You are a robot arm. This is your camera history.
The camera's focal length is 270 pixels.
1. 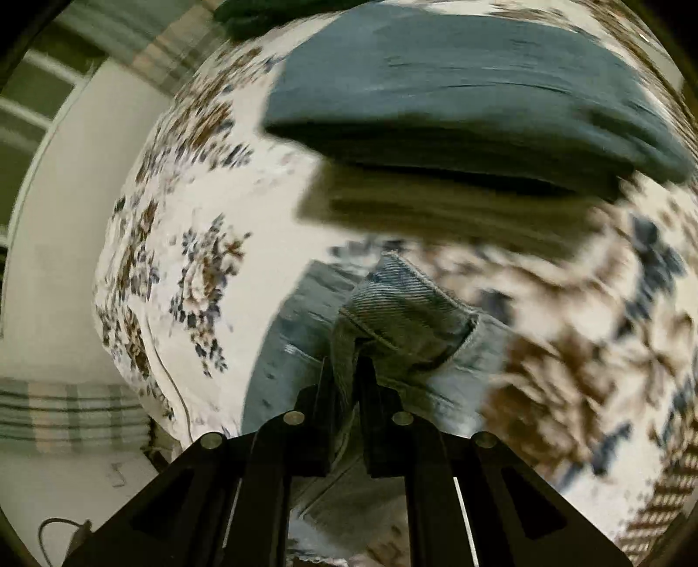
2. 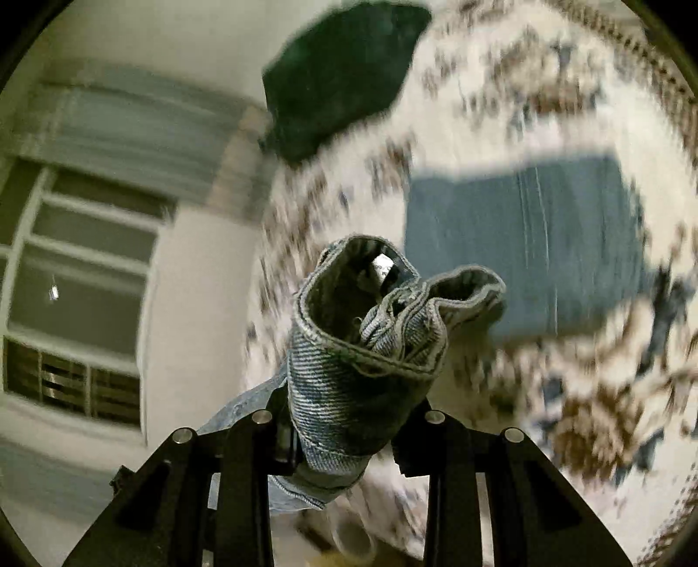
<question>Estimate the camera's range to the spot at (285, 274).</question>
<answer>96.3 centimeters</answer>
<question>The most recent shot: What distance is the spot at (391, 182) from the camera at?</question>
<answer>61.5 centimeters</answer>
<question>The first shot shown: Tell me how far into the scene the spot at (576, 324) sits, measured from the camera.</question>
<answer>13.4 centimeters</answer>
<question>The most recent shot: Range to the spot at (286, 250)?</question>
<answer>100.7 centimeters</answer>
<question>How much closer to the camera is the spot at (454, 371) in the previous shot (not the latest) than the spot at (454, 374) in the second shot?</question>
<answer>22.9 centimeters</answer>
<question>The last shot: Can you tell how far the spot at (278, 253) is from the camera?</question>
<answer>107.3 centimeters</answer>
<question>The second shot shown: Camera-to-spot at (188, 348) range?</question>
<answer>128.3 centimeters</answer>
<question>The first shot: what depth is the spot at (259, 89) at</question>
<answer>36.2 centimeters</answer>
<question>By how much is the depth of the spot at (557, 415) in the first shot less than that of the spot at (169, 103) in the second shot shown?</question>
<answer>98.0 centimeters</answer>
